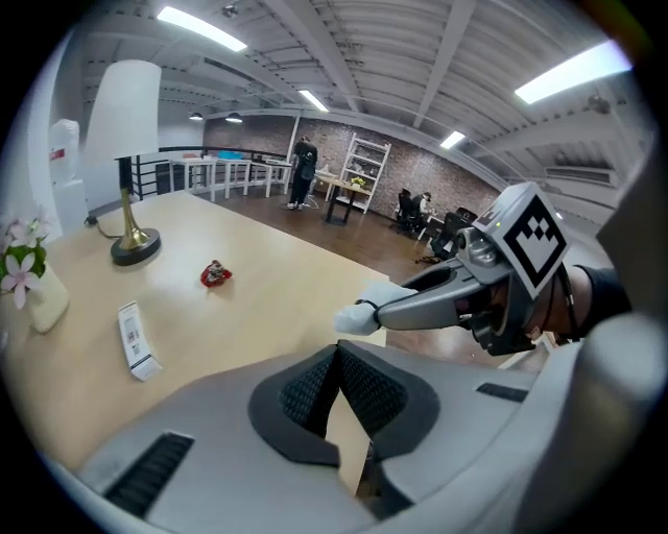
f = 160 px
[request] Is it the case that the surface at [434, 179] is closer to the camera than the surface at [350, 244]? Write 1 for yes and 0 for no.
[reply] 0
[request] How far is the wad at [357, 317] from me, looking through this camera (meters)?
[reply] 0.15
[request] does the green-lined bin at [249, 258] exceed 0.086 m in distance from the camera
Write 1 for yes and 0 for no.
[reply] not visible
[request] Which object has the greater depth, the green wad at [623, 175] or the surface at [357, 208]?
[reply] green wad not found
